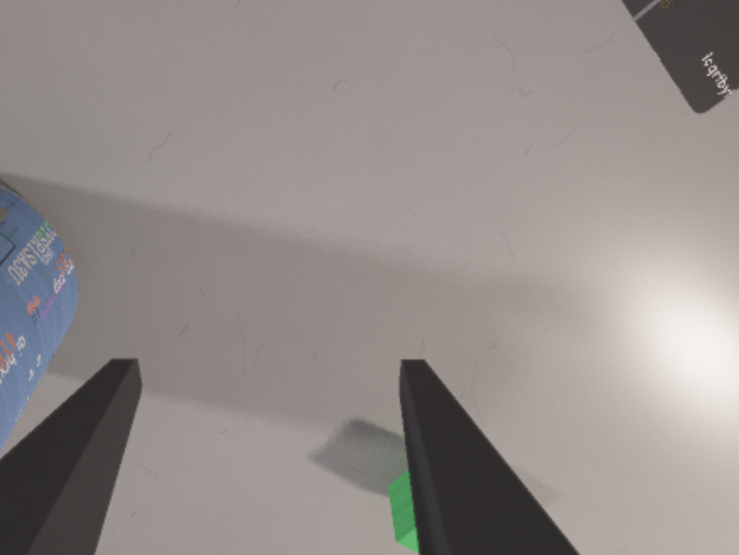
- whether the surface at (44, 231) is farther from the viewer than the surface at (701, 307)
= no
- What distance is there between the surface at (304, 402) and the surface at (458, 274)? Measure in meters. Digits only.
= 0.077
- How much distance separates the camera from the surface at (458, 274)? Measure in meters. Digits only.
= 0.213
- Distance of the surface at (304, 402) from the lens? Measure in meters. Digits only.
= 0.237
